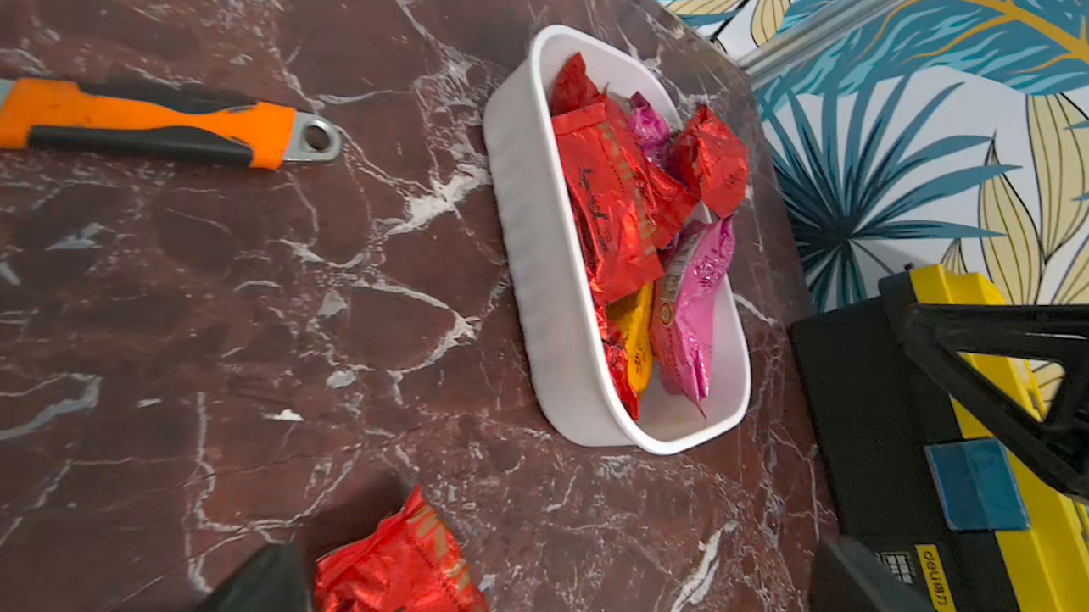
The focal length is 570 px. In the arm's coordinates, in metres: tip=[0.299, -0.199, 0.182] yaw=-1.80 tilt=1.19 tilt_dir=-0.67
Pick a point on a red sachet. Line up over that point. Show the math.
Red sachet: pixel (401, 602)
Going straight down, the gripper lands at: (197, 581)
Offset right in the picture ~ 0.069 m
Offset up in the picture ~ -0.006 m
Picture right, in the arm's axes = (cos(yaw), sin(yaw)) = (cos(-1.80), sin(-1.80)) = (-0.227, -0.974)
Picture up, in the arm's axes = (-sin(yaw), cos(yaw)) = (0.974, -0.227)
Move = offset right * picture right + offset up * picture up = 0.069 * (-0.227, -0.974) + (-0.006) * (0.974, -0.227) = (-0.022, -0.066) m
New position = tip + move = (0.299, -0.199) + (-0.022, -0.066) = (0.277, -0.265) m
Length of the move = sqrt((-0.022)**2 + (-0.066)**2) = 0.070 m
Already lined up (within 0.02 m)? 0.070 >= 0.02, so no
